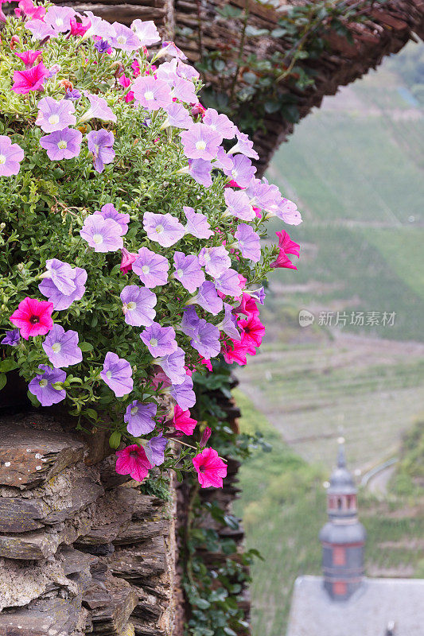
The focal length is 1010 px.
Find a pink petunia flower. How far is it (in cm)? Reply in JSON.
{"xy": [33, 317], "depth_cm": 143.6}
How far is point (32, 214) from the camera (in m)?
1.526
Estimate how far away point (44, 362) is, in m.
1.487
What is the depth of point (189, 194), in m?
1.678
